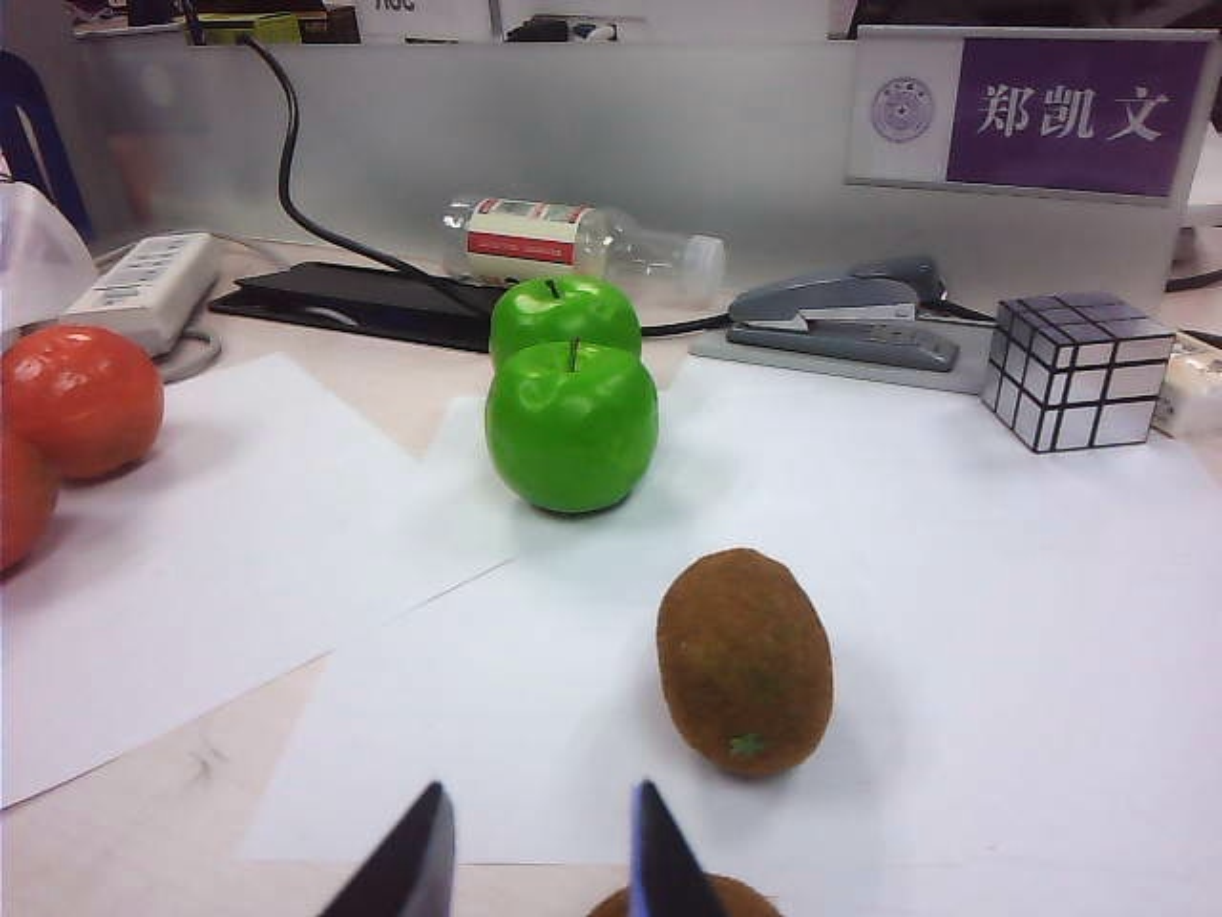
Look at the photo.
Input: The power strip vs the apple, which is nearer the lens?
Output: the apple
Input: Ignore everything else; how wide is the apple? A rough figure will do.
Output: 0.08 m
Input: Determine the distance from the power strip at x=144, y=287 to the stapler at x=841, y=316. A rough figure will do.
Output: 0.45 m
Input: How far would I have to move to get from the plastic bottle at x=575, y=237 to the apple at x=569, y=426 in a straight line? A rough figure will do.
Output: 0.27 m
